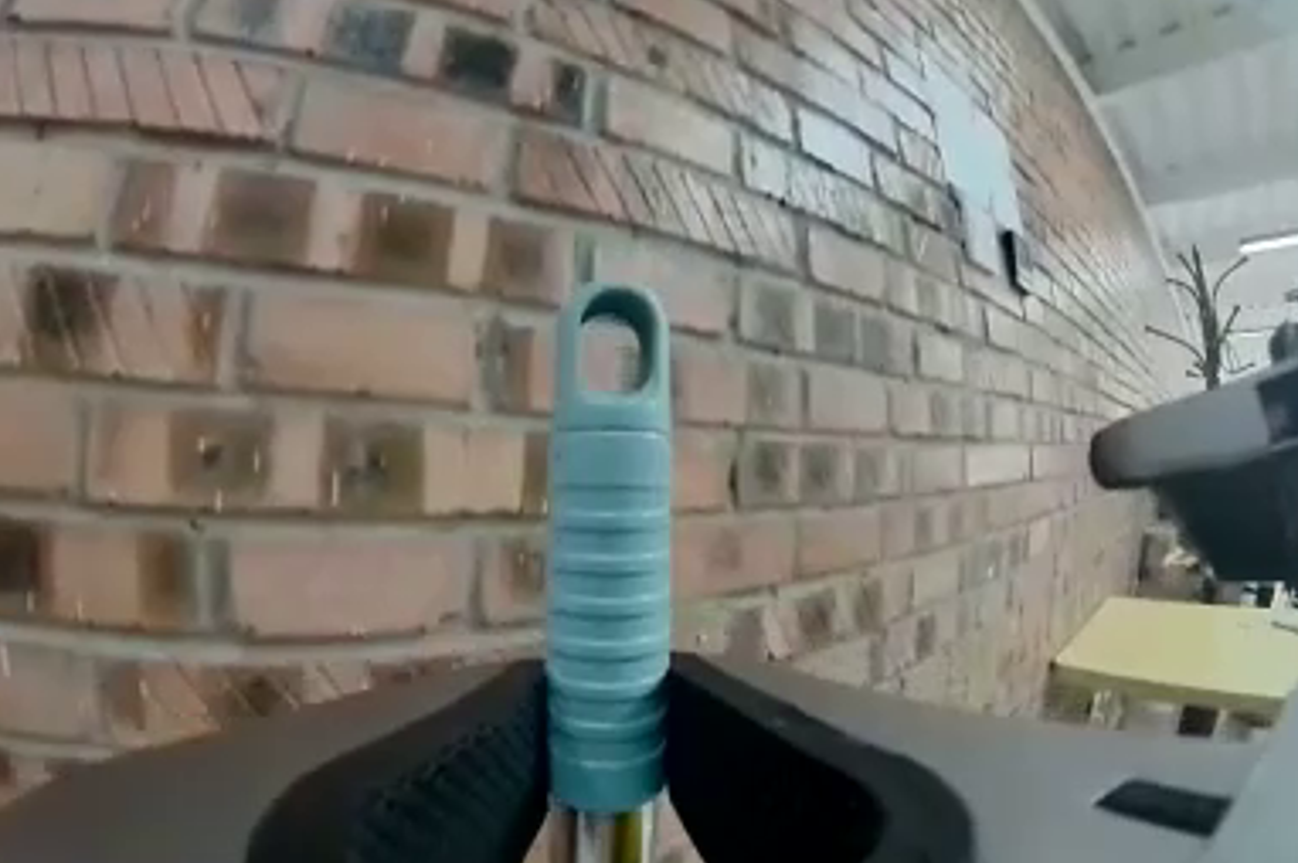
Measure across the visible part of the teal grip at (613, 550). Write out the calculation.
Actual span ≈ 2.3 cm
Endpoints: (548, 550), (667, 550)
Apparent span = 667 − 548 = 119 px
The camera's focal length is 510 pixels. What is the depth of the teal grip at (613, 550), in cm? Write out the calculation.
Depth = focal length × actual span / apparent span = 510 × 2.3 / 119 = 9.9 cm
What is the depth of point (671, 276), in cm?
32.9
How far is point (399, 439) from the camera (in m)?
0.240
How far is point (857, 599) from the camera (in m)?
0.413
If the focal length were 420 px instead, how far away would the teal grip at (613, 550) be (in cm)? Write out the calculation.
Depth = focal length × actual span / apparent span = 420 × 2.3 / 119 = 8.1 cm
